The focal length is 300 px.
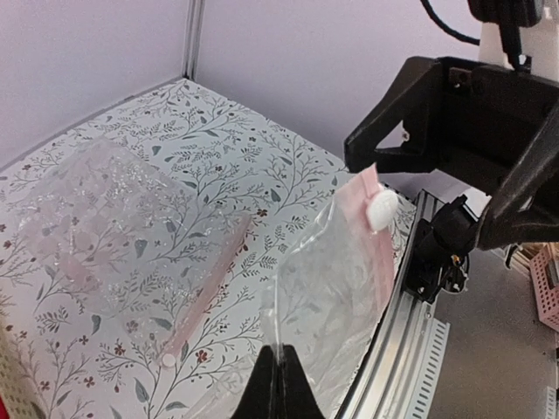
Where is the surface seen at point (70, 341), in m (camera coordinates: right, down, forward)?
(-0.259, 0.171, 0.285)

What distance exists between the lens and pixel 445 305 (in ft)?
1.51

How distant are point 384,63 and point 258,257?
1.527ft

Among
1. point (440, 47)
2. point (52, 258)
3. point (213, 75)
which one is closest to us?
point (52, 258)

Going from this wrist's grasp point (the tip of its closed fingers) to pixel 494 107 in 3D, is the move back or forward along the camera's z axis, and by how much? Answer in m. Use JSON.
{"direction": "forward", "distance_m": 0.024}

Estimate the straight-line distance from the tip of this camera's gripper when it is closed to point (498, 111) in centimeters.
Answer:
15.1

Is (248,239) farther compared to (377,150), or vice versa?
(248,239)

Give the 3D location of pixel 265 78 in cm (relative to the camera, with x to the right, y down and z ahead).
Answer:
(-3.0, -32.4, 71.5)

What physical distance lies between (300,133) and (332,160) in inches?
5.48

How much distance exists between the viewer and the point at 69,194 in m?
0.43

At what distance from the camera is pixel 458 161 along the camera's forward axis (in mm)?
149

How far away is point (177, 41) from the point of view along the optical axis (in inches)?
27.86

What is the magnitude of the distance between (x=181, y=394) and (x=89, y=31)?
66.7cm

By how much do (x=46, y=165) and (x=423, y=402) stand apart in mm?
758

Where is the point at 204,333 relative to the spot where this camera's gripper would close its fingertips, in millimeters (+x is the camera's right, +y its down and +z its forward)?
(-91, 111, 253)

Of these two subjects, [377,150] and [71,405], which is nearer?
[377,150]

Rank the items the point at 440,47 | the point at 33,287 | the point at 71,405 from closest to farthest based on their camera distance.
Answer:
the point at 71,405 → the point at 33,287 → the point at 440,47

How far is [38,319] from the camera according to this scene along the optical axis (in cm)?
28.6

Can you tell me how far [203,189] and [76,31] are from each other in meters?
0.43

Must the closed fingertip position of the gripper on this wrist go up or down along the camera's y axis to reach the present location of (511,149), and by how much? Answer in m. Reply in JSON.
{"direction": "up", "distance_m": 0.081}

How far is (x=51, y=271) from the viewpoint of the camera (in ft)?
1.09

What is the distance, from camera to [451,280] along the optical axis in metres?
0.50

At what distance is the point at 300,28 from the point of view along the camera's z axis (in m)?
0.59

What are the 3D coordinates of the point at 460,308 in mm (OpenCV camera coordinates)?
(343, 192, 461)

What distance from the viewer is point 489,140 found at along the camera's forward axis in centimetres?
12.9

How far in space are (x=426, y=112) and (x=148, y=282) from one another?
14.87 inches
